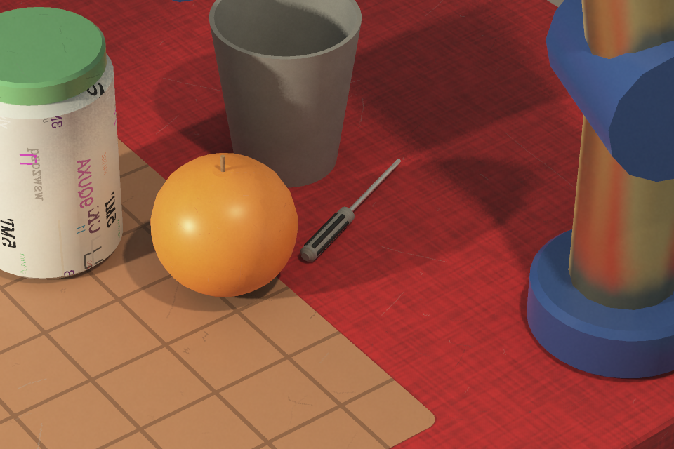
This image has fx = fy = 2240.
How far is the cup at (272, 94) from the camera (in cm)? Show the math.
Physical size ~ 7.5 cm
Edge pixels: (222, 94), (347, 94)
Size in the image = 347 - 222 = 125 px
Depth = focal length * physical size / size in the image = 2240 * 7.5 / 125 = 134.4 cm
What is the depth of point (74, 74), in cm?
121.9
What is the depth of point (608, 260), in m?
1.212
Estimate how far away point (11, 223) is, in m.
1.267
